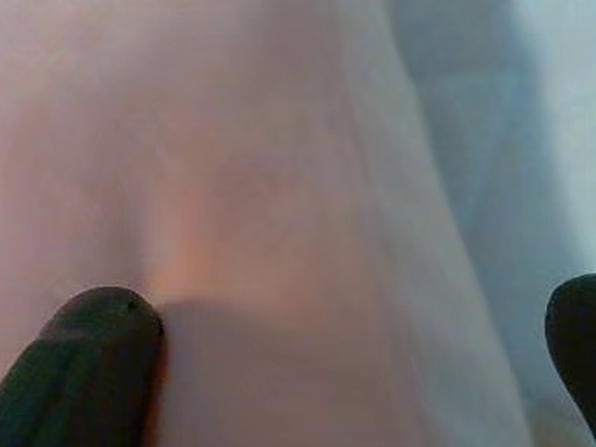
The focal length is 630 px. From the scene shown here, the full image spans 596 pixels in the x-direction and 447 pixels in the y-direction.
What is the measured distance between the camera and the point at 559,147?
17.7 centimetres

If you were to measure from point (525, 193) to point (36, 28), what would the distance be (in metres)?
0.131

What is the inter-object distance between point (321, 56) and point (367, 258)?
0.041 meters

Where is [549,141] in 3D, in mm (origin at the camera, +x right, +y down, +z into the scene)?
(72, -23, 181)

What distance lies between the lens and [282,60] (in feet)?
0.374

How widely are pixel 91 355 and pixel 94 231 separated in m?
0.040

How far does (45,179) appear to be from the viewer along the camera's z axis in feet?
0.383

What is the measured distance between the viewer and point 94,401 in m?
0.073

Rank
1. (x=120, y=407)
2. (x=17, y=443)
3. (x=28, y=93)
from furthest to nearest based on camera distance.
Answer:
(x=28, y=93) > (x=120, y=407) > (x=17, y=443)

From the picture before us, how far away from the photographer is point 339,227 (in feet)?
0.324

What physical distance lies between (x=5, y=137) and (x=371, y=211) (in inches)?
2.88

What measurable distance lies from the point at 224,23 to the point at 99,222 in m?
0.043

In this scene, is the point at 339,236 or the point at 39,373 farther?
the point at 339,236

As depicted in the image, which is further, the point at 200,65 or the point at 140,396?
the point at 200,65

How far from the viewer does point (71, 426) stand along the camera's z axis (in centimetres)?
6.6

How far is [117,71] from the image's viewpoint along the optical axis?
0.396 feet

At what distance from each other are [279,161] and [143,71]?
1.33 inches

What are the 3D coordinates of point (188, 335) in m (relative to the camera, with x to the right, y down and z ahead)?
(-0.017, 0.018, 0.098)

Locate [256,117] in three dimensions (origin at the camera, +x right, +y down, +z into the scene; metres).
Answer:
(-0.007, -0.018, 0.108)

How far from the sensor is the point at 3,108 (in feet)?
0.419

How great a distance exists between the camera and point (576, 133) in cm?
17.5

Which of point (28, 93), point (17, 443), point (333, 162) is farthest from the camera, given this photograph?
point (28, 93)

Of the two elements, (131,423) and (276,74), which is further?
(276,74)
